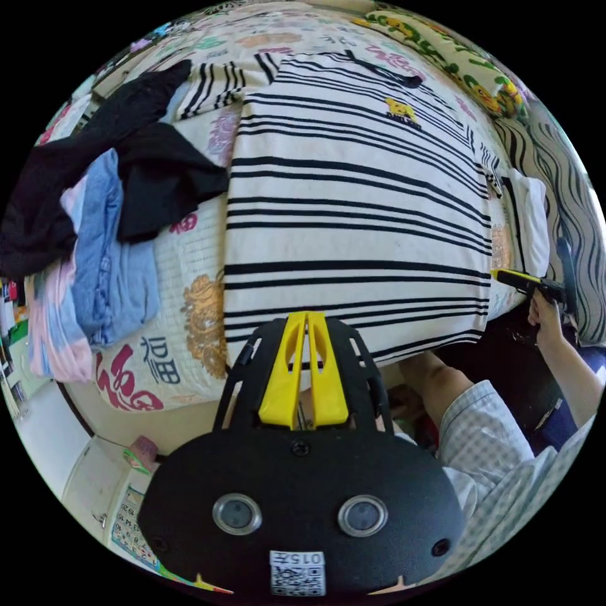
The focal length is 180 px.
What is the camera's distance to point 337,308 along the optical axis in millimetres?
235

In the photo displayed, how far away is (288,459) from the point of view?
0.042m

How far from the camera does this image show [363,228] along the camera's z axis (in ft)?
0.703
